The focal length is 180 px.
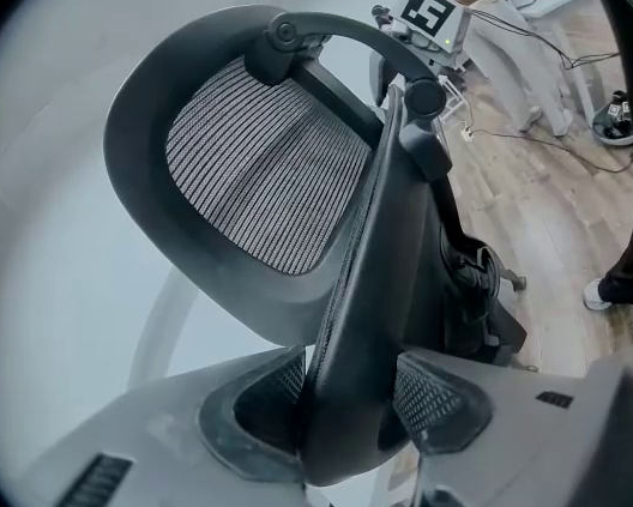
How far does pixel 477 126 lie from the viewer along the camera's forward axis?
40.37 inches

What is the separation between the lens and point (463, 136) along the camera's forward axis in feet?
3.785

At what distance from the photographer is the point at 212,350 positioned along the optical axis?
2.809ft

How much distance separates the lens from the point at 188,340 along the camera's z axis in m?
0.818

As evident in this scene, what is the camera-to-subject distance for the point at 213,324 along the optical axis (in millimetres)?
912

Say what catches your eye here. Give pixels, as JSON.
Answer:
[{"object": "mesh headrest", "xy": [270, 181]}]

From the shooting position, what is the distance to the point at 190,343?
81.6cm

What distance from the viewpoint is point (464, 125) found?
1.176 m

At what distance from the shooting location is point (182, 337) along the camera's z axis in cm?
81.1

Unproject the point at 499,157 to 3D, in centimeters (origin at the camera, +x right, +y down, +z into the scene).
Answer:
(120.8, -67.9, 77.6)

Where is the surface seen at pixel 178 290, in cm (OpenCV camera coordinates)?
(-76.5, 19.6, 88.3)
